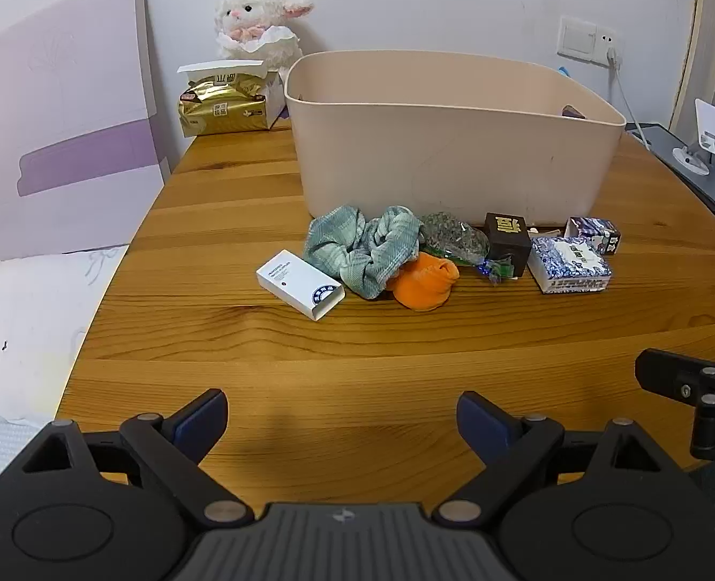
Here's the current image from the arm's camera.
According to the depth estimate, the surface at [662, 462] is 6.4 cm from the camera.
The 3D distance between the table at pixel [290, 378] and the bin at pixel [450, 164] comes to 18.9 cm.
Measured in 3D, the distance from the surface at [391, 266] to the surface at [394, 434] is 10.2 cm.
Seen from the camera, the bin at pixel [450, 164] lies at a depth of 28.1 cm.
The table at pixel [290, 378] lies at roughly 24.0 cm from the camera.
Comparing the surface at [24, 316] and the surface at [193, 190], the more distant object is the surface at [24, 316].
